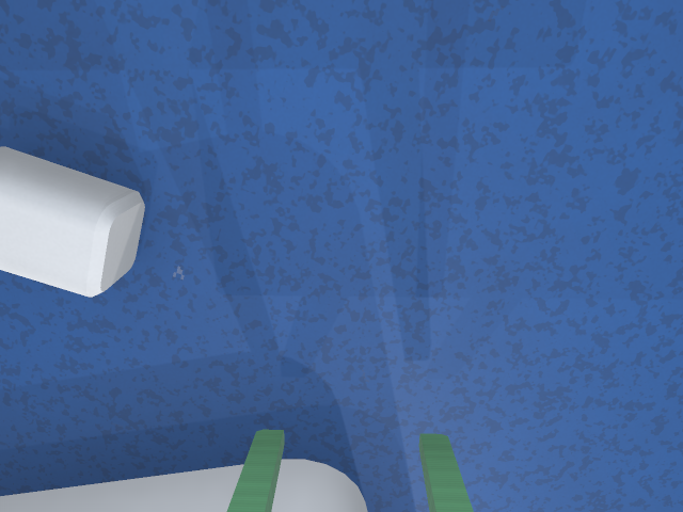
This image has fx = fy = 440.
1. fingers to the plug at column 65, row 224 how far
Something like 0.085 metres.
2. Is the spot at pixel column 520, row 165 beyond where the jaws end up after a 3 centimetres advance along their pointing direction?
Nope.
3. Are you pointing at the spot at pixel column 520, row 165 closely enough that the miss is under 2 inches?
Nope.
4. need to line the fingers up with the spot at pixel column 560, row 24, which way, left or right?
From what I can see, right.
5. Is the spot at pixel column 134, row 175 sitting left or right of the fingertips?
Should be left.
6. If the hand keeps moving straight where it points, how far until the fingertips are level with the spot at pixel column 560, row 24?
Roughly 0.014 metres.
